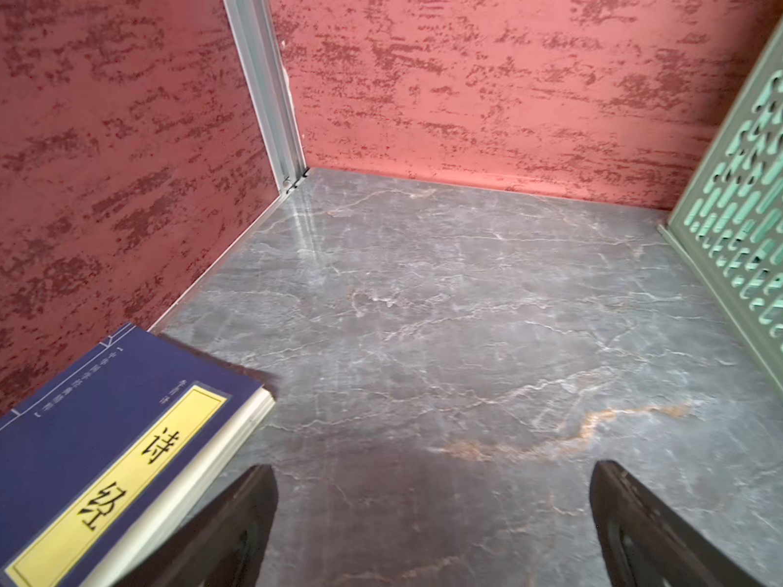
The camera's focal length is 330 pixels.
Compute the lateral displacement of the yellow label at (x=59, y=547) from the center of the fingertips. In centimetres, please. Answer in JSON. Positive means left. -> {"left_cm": 16.4}
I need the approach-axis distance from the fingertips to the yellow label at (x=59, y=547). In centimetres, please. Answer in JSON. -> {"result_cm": 1.9}
